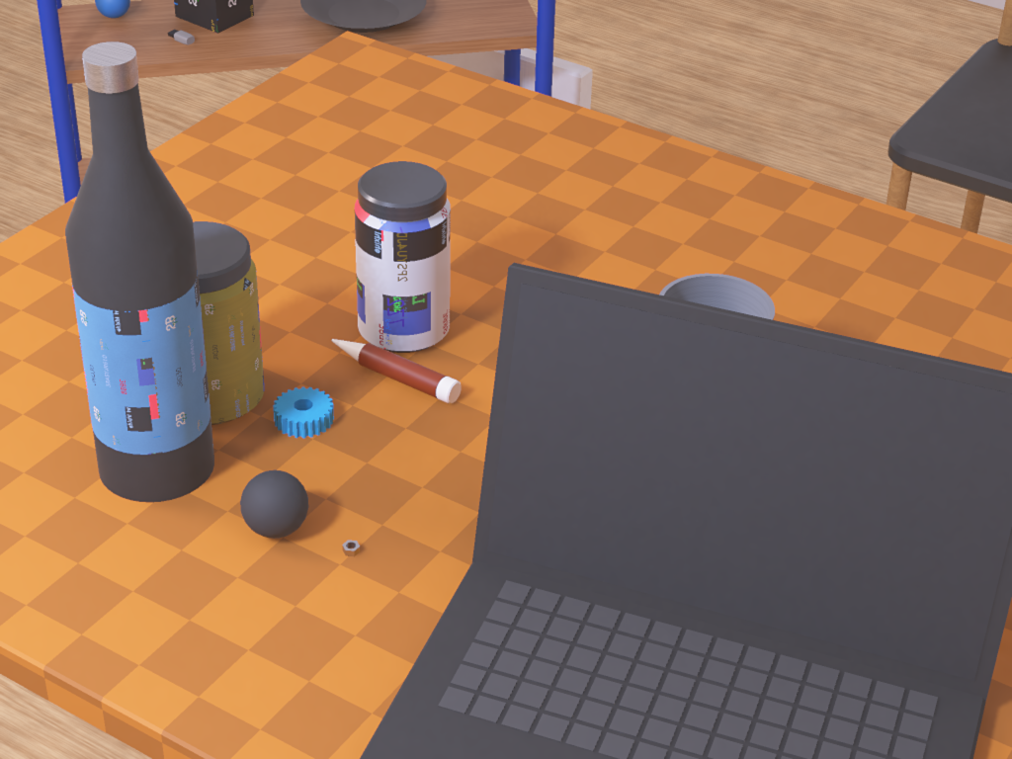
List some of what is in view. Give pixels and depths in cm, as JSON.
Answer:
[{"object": "bottle", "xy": [137, 299], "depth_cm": 110.8}, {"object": "marker", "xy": [402, 371], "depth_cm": 129.8}]

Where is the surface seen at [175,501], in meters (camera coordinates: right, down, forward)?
(-0.214, 0.079, 1.203)

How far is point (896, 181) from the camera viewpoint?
254.3 cm

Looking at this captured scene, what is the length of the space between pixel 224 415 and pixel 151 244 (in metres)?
0.196

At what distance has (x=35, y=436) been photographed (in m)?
1.253

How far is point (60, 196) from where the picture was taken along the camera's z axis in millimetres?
3243

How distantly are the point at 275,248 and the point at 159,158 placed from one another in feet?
0.571

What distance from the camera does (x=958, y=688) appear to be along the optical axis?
106.7 cm

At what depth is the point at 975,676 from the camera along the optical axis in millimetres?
1061

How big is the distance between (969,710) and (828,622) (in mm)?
93

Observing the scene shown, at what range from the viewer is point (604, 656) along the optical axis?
108.2 centimetres

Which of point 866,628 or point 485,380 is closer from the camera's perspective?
point 866,628

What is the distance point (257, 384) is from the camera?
4.164ft

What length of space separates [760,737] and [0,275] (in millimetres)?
702

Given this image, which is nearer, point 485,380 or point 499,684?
point 499,684

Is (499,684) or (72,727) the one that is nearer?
(499,684)

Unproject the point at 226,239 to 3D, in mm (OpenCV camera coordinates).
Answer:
(-184, -92, 1227)

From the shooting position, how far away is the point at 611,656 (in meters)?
1.081
